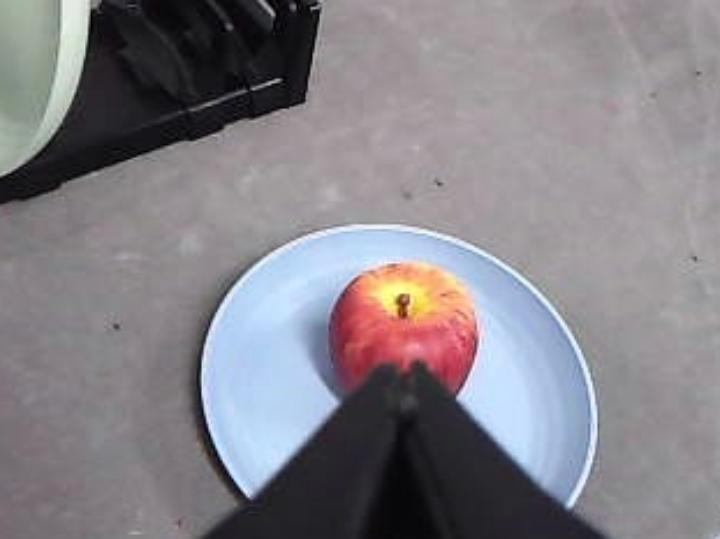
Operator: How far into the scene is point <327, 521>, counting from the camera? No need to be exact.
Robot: It's about 92 mm away.
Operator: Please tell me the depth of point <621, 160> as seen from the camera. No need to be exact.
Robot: Somewhere near 684 mm.
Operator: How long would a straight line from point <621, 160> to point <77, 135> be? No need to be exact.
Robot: Somewhere around 343 mm.
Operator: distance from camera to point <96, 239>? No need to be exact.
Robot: Roughly 576 mm.
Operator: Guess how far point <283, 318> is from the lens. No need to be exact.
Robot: Estimated at 558 mm.
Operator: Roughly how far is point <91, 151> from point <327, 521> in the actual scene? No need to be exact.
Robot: They're about 529 mm apart.
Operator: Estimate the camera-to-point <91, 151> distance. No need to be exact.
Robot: That's 592 mm.
